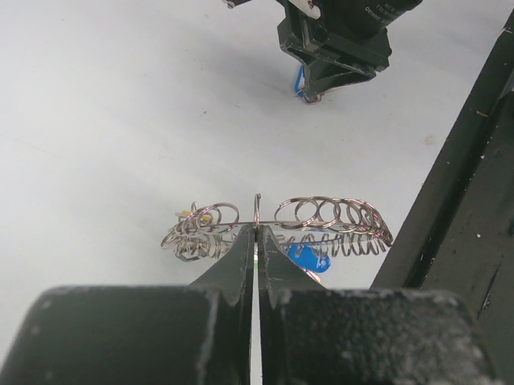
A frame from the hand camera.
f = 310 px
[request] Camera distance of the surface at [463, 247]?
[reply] 32.5 cm
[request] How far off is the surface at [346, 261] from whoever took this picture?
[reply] 32.0 cm
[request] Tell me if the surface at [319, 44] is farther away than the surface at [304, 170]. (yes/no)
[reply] no
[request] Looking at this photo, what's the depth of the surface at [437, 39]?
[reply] 39.3 cm
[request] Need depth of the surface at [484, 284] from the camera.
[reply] 31.6 cm
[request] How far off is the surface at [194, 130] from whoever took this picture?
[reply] 34.8 cm
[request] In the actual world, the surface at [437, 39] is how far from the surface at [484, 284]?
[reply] 29.9 cm
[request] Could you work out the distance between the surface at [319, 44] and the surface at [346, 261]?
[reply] 20.5 cm
